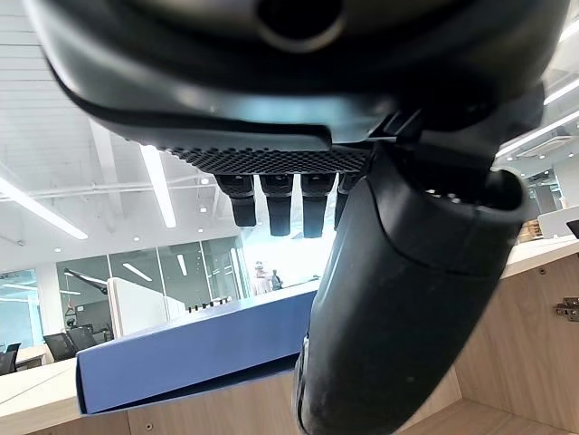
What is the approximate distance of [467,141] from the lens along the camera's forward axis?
0.177ft

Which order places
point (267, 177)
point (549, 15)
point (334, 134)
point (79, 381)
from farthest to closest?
point (79, 381) → point (267, 177) → point (334, 134) → point (549, 15)

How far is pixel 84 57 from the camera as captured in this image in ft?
0.145

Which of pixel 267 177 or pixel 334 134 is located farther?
pixel 267 177

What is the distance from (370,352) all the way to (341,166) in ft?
0.183

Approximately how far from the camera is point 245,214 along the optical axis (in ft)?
0.520

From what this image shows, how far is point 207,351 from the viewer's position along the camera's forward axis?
18.0 cm

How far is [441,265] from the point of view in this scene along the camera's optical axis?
56 mm

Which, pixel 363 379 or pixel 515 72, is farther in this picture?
pixel 363 379

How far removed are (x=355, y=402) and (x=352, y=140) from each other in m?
0.067

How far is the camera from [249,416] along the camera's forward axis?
1.360 feet

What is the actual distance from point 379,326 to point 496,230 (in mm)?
32

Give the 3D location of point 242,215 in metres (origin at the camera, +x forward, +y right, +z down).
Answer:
(0.159, -0.035, -0.007)

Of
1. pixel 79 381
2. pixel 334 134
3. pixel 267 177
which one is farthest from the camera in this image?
pixel 79 381

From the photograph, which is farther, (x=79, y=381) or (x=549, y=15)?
(x=79, y=381)

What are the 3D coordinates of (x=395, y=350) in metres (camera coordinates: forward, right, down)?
(0.066, 0.022, 0.029)

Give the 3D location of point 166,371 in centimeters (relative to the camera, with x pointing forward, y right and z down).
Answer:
(17.5, -8.7, 9.2)

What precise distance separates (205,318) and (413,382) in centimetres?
15.1

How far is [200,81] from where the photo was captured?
49mm

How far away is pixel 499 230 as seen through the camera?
0.051 m

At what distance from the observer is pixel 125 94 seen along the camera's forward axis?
0.050 m

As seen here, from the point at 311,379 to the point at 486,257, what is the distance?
57 mm
